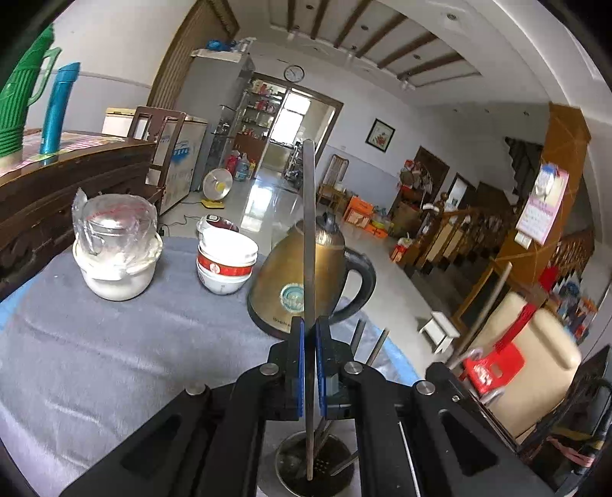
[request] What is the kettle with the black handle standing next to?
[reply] A stack of bowls
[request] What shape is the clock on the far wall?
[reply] Round
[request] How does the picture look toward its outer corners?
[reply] The corners are darkened and the view is bent as if by a wide-angle lens.
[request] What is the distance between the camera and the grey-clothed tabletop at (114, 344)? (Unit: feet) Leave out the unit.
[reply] 0.8
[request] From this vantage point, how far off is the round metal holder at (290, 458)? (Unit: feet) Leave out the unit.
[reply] 0.6
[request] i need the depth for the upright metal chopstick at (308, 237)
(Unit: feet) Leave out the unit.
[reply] 0.4
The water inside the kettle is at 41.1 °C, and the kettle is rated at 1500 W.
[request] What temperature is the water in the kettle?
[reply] 41.1 °C
